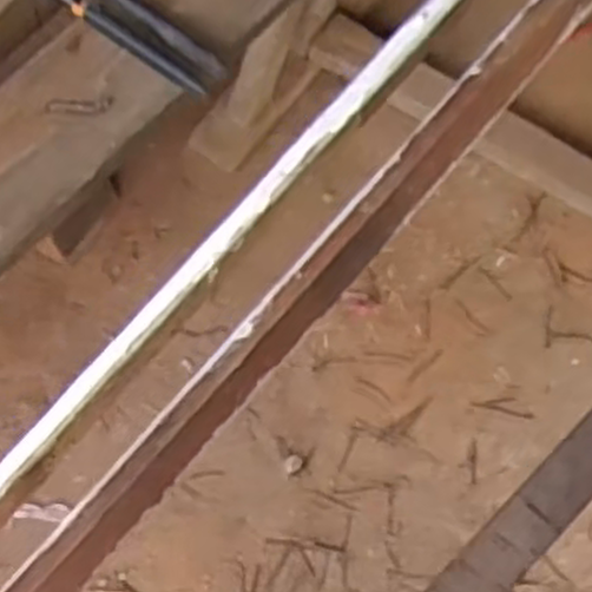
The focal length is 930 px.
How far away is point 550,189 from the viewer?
1.553 meters

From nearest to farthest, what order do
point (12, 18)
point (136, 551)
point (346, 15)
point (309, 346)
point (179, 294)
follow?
point (179, 294) → point (12, 18) → point (136, 551) → point (309, 346) → point (346, 15)

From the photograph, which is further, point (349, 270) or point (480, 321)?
point (480, 321)

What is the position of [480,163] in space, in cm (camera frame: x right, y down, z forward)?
(31.1, -22.2, 158.2)

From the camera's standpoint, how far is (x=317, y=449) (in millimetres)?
1381

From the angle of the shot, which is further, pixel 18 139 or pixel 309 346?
pixel 309 346

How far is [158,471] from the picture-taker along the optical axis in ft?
1.922

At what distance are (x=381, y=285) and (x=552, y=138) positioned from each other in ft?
1.220

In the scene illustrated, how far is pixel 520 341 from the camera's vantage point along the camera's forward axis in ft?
4.807

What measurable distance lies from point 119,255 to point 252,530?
0.498m

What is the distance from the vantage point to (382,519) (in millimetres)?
1359

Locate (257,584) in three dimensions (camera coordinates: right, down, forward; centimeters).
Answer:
(-5.5, 41.3, 130.2)

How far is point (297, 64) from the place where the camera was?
61.87 inches

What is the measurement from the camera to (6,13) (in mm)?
691

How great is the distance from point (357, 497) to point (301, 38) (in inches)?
29.12

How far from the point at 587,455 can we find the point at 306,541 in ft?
2.660

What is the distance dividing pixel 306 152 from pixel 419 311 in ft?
2.748

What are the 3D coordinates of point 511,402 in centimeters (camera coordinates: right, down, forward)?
(33.3, 16.5, 142.2)

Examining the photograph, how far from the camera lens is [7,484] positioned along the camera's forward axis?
1.853 ft

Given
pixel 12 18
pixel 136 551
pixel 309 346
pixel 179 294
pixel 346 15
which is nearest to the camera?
pixel 179 294

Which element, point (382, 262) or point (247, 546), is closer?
point (247, 546)

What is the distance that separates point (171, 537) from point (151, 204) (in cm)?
55.0

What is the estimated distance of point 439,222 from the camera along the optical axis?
1.526 meters
